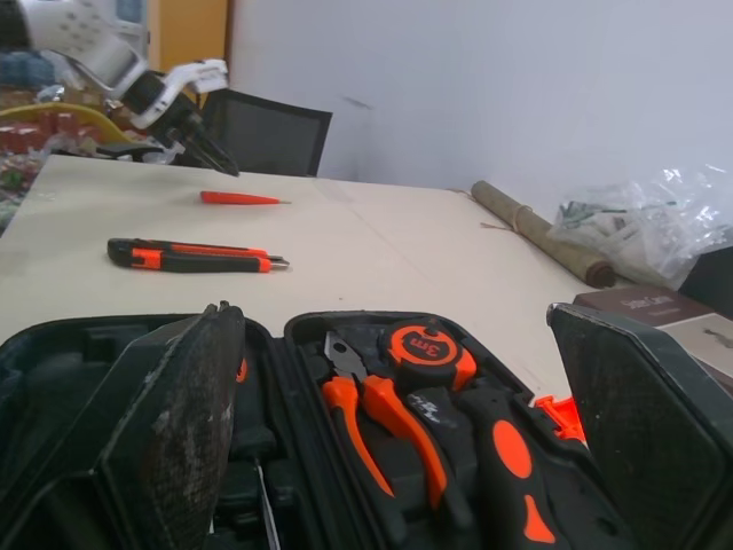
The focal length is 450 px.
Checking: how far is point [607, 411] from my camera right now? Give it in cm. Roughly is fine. Looks like 8 centimeters.
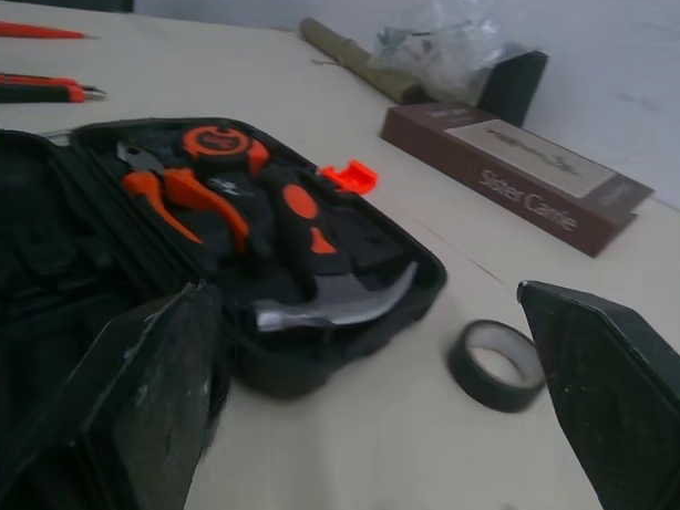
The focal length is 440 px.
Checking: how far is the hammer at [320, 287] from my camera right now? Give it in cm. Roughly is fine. Looks like 23 centimeters.
